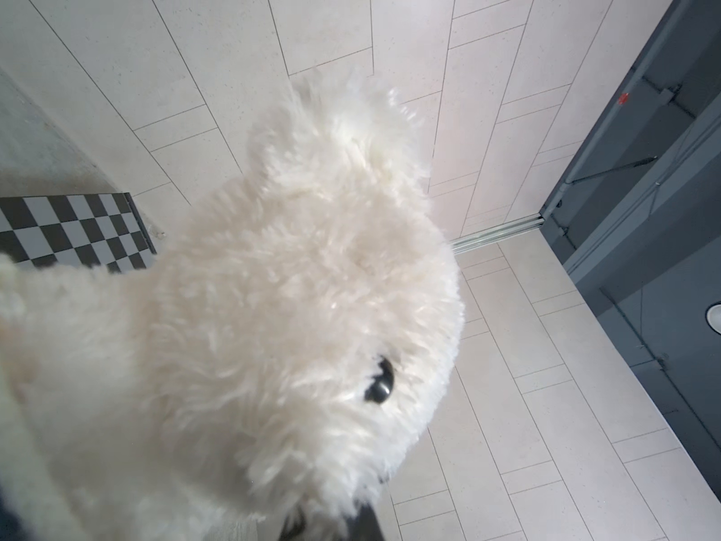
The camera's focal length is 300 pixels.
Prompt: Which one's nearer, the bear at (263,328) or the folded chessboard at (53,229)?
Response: The bear.

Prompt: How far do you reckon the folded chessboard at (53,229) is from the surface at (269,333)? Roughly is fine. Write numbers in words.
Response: Thirty-eight centimetres.

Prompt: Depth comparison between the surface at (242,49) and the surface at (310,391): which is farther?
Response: The surface at (242,49).

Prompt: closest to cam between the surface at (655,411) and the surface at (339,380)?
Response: The surface at (339,380).

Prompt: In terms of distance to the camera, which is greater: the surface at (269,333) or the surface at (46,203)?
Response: The surface at (46,203).

